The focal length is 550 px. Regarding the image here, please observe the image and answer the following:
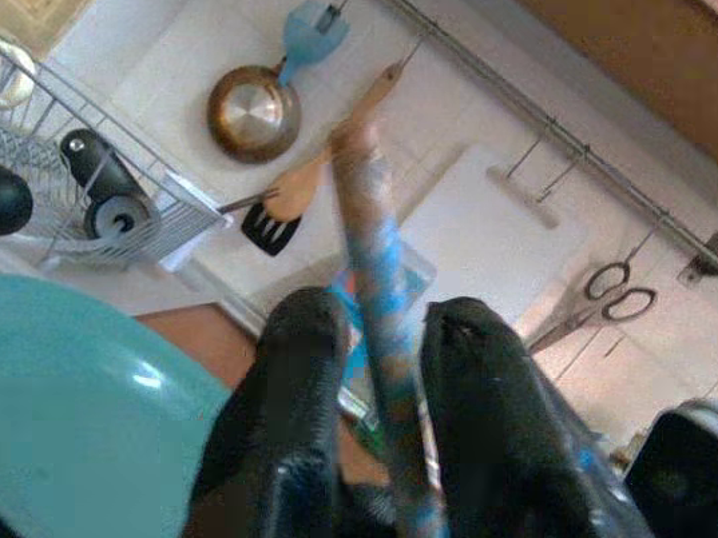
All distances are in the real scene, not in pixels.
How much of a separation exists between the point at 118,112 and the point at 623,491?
88.2 centimetres

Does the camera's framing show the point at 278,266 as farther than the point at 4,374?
Yes

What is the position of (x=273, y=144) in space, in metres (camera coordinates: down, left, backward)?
(-0.183, 0.127, -0.798)

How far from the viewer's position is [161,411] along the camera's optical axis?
336mm

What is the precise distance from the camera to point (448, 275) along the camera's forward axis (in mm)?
819

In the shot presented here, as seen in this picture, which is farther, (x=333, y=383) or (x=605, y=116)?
(x=605, y=116)

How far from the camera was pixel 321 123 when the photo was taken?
826 millimetres

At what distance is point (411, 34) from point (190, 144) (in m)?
0.378

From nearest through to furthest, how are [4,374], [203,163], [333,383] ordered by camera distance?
[333,383] < [4,374] < [203,163]

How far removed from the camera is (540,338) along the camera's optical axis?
83.1 cm

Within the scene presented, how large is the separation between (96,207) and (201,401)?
241 millimetres

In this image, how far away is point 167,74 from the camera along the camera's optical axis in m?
0.804

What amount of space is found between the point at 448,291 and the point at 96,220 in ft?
1.650

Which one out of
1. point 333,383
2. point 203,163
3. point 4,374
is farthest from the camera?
point 203,163

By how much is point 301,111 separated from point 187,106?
6.80 inches

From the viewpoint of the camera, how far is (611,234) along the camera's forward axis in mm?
832

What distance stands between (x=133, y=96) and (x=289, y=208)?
0.302 meters

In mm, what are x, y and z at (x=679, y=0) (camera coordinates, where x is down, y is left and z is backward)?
(-276, -329, -568)

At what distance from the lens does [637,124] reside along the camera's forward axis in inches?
32.56

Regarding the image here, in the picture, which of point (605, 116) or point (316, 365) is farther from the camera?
point (605, 116)

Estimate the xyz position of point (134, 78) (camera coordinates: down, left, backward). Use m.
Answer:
(-0.288, 0.339, -0.799)

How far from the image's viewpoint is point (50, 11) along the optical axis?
614mm

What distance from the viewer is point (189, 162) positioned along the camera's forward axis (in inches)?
32.17
